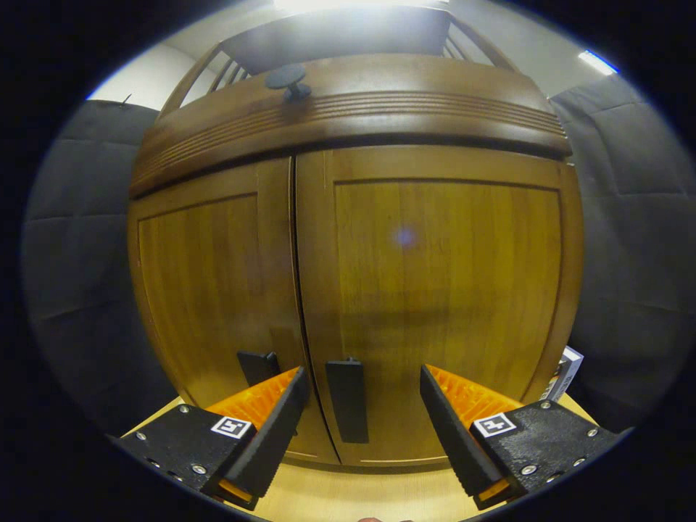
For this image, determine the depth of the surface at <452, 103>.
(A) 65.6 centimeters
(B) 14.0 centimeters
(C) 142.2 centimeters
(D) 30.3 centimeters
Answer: (B)
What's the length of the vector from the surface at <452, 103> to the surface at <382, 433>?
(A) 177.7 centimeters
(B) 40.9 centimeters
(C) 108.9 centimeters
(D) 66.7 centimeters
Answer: (B)
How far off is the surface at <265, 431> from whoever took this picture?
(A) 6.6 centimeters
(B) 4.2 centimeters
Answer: (A)
